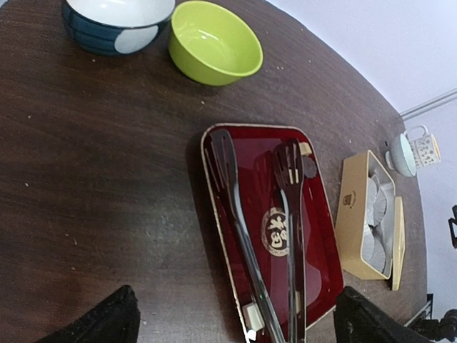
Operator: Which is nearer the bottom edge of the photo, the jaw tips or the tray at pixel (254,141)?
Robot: the jaw tips
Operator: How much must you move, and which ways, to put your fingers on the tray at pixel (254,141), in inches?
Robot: right: 0.8 inches, up: 0.5 inches, forward: 8.1 inches
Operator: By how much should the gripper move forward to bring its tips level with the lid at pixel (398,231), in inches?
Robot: 8.4 inches
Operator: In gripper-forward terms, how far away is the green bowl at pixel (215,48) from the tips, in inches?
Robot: 9.9 inches
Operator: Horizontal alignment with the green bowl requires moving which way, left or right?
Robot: left
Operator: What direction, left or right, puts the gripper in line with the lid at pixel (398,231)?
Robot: right
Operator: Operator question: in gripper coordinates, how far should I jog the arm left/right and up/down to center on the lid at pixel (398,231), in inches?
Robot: right: 11.0 inches, down: 5.4 inches
